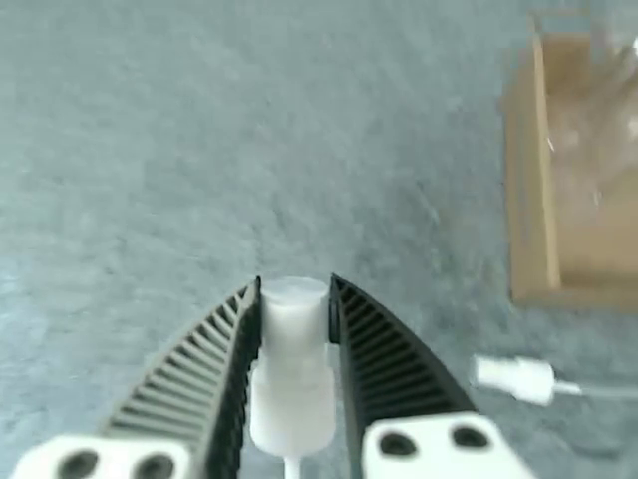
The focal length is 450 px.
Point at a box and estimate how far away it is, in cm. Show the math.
Position in the image: (543, 170)
Edge pixels: (569, 33), (569, 307)
Size in the image = 307 − 33 = 274 px
Actual size ≈ 18.5 cm
Distance = focal length × actual size ÷ size in the image = 450 × 18.5 ÷ 274 = 30.4 cm
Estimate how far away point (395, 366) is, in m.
0.098
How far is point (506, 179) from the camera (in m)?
0.328
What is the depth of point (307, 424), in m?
0.134
